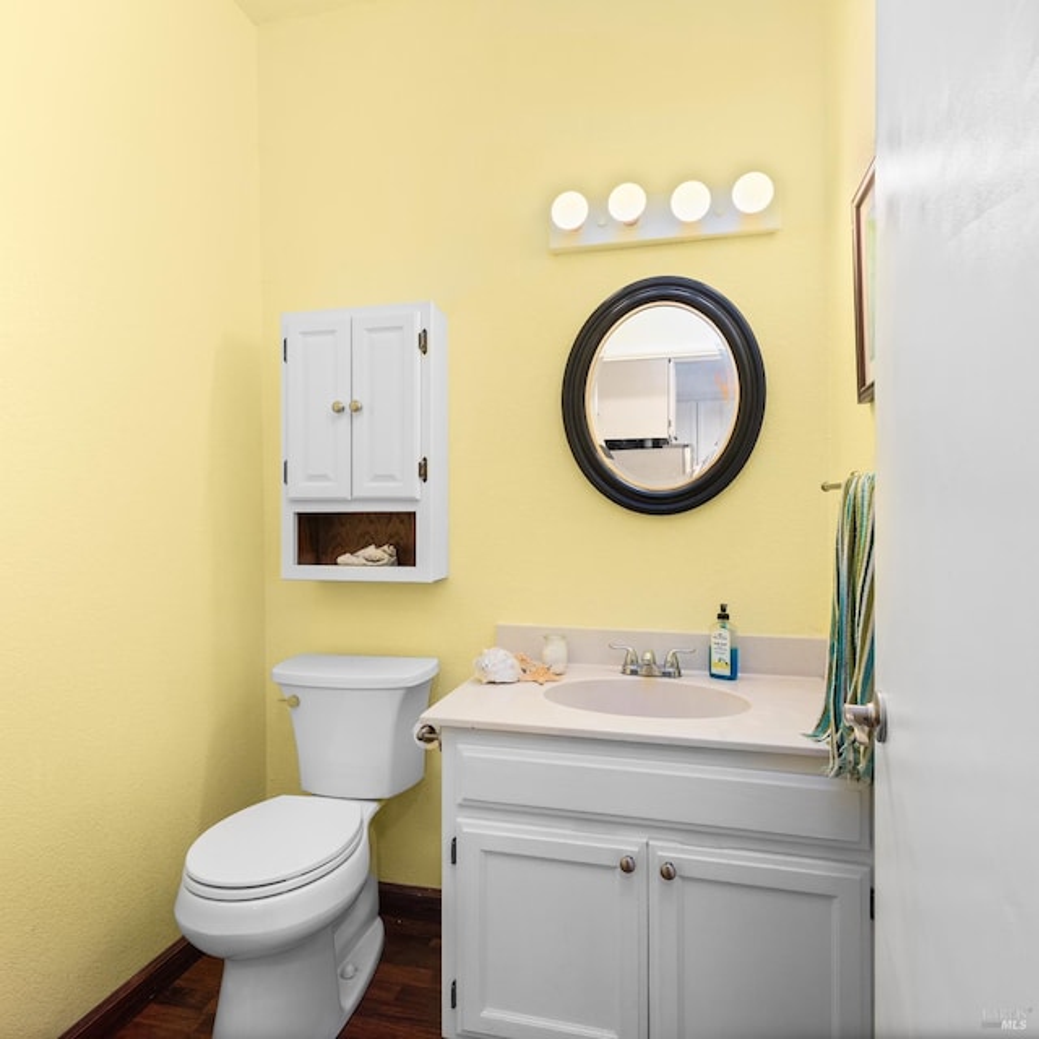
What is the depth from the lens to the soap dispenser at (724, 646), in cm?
186.5
